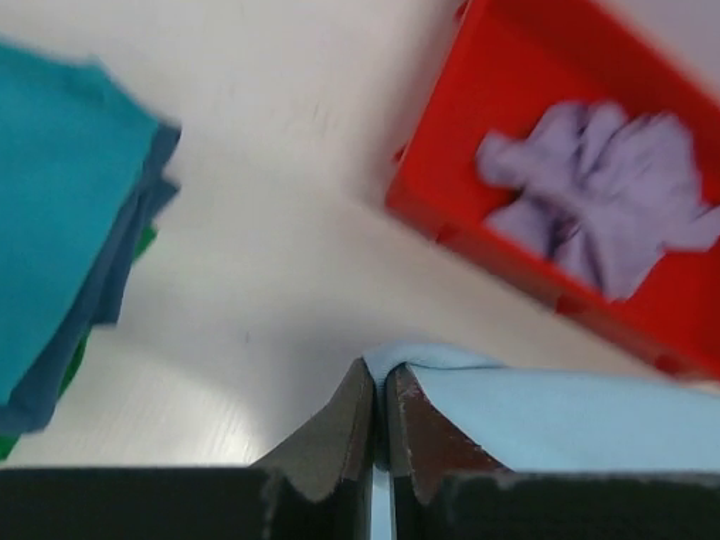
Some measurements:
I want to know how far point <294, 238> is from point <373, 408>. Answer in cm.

Around 37.1 cm.

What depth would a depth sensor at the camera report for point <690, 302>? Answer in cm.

Around 61.6 cm.

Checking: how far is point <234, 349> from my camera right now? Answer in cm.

Around 43.2 cm.

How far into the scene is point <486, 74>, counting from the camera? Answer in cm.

Around 56.8 cm.

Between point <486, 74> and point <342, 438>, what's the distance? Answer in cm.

Around 54.4 cm.

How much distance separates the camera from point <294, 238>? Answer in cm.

Around 46.7 cm.

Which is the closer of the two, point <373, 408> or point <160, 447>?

Point <373, 408>.

